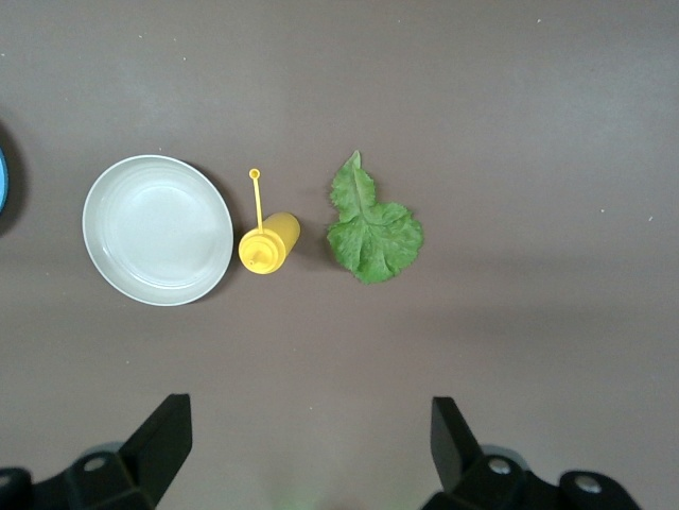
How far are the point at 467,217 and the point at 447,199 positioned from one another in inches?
1.44

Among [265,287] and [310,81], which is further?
[265,287]

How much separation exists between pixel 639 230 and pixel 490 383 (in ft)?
0.947

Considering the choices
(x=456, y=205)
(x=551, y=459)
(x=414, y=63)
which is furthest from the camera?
(x=551, y=459)

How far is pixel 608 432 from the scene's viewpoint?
2.007ft

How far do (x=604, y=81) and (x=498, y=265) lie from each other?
25.9 centimetres

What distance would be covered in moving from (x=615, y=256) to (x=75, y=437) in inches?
33.03

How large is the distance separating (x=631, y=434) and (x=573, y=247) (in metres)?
0.312

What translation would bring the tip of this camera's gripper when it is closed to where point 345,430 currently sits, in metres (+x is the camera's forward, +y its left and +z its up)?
(0.458, -0.016, -0.204)

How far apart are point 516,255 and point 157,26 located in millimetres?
543

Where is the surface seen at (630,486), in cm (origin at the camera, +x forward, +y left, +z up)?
(63.2, -44.8, -35.6)

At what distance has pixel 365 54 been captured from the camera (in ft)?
1.642

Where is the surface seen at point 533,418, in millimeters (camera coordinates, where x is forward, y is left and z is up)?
(609, -285, -241)

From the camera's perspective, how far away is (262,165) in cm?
53.4

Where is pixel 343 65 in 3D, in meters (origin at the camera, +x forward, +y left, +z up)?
(0.504, -0.001, 0.236)

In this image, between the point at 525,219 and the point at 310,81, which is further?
the point at 525,219

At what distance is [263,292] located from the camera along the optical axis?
0.574 meters

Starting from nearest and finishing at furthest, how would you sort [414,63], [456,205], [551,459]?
[414,63] < [456,205] < [551,459]

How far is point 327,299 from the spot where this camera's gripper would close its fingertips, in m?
0.411

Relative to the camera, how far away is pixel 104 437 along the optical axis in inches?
24.94

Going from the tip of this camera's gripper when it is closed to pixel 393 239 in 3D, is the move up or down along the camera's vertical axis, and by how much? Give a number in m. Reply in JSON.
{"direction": "up", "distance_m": 0.082}

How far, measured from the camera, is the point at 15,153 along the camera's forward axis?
0.538 m

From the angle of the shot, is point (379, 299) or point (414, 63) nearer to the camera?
point (414, 63)

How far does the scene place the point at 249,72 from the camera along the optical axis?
0.508 m

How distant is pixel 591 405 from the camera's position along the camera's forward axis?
60.2 cm

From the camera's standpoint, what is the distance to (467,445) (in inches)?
4.54

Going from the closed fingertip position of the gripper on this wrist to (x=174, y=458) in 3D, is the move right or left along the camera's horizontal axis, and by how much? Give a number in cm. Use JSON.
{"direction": "left", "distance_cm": 4.5}
